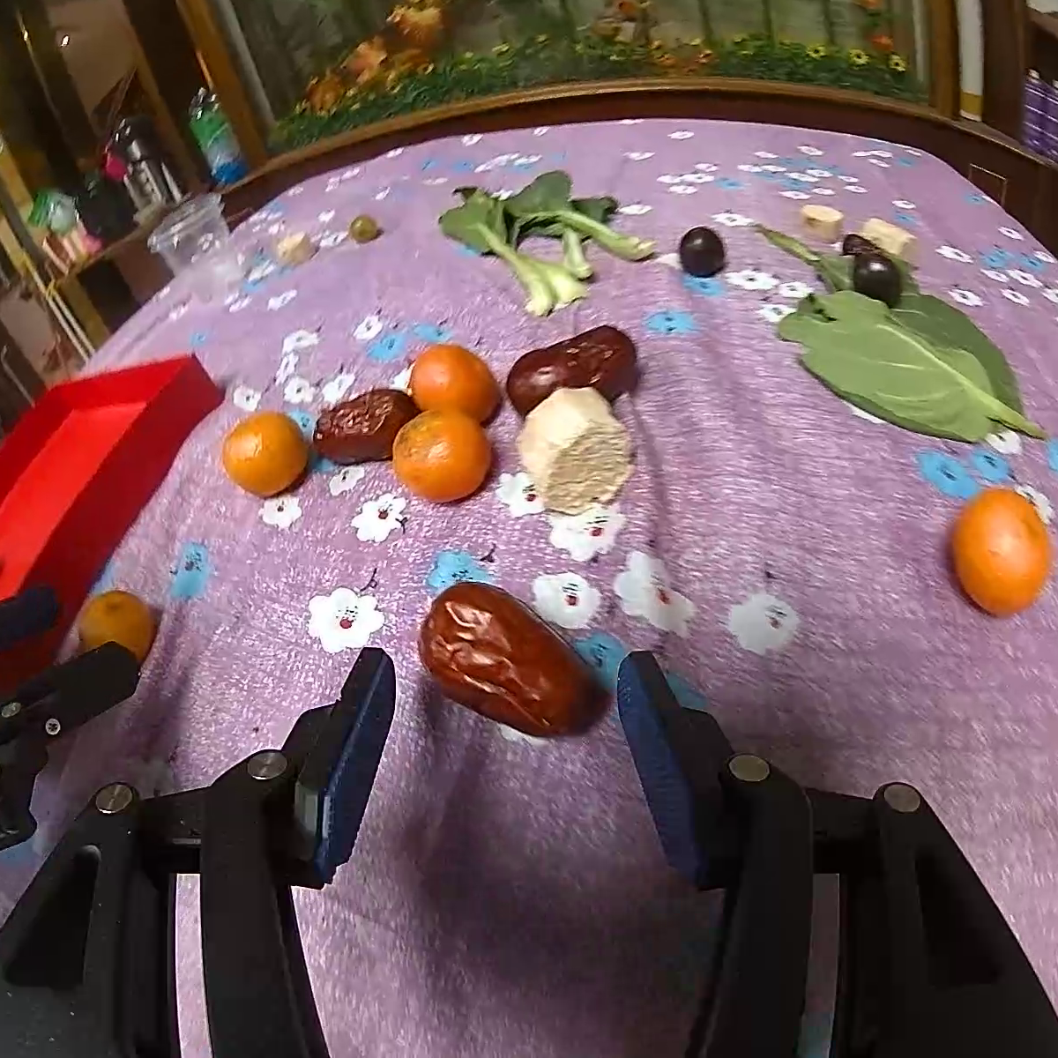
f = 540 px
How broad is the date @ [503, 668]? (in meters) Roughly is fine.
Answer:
I'd put it at 0.03 m.
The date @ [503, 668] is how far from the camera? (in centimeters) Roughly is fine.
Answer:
It's roughly 12 cm from the lens.
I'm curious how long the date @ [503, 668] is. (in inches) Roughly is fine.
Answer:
close to 2 in
